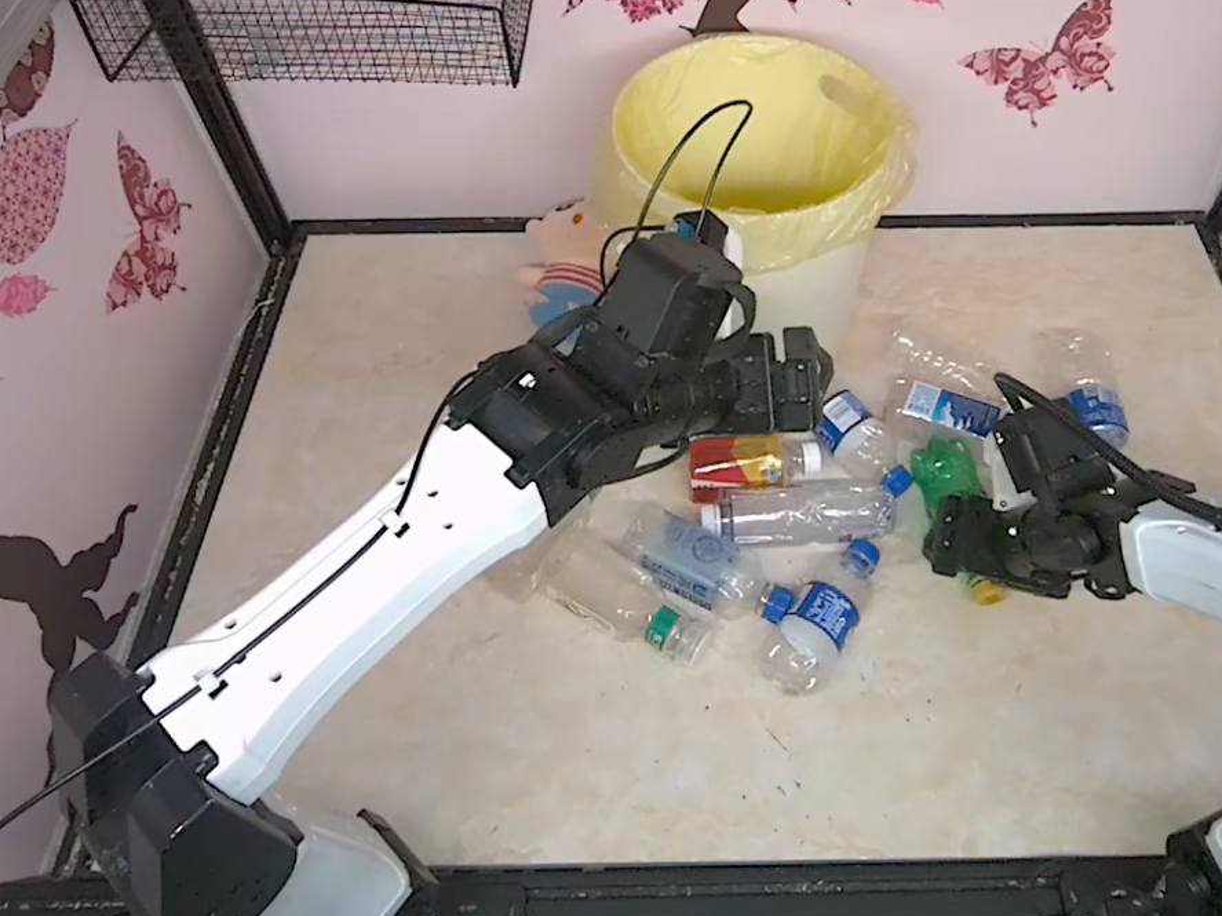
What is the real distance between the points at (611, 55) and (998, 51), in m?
0.436
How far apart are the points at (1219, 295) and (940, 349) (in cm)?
36.1
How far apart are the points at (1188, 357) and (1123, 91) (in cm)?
31.6
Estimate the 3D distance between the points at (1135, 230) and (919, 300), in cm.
31.2
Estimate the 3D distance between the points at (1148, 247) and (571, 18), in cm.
74.4
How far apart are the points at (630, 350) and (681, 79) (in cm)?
53.2
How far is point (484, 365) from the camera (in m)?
0.532
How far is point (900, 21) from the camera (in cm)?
107.7
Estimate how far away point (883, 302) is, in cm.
116.3
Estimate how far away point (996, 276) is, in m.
1.195
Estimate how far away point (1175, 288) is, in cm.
118.0
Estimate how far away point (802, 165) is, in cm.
107.1
